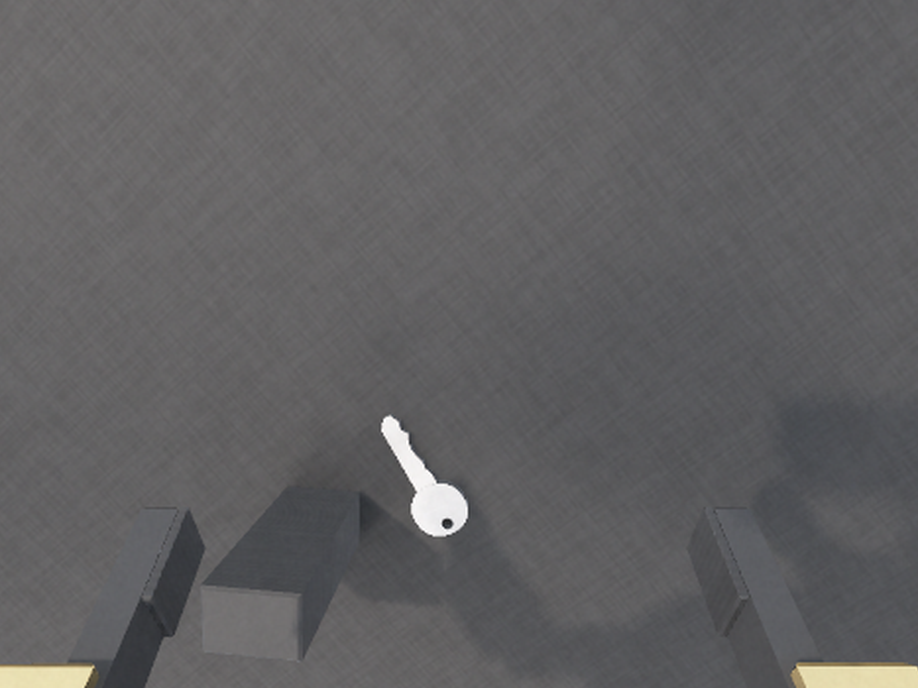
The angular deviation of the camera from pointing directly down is 10°.
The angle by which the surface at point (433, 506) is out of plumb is 90°.
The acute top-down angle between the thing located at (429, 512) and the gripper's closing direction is 52°.
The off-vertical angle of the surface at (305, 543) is 0°.
